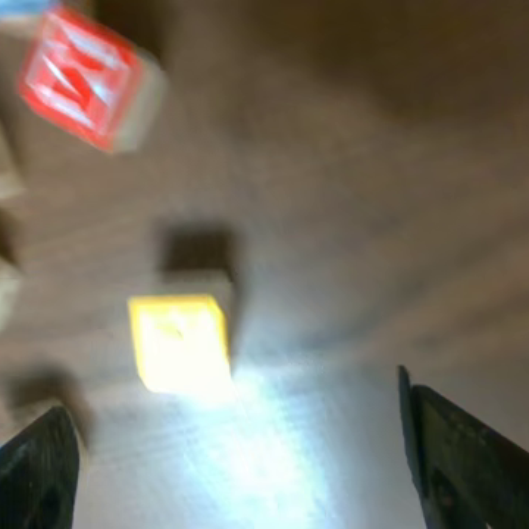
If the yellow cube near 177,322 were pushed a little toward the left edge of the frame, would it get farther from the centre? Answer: yes
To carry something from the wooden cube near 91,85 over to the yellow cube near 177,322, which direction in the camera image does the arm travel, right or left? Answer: right
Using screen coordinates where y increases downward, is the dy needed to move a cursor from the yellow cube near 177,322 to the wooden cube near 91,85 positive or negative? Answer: negative
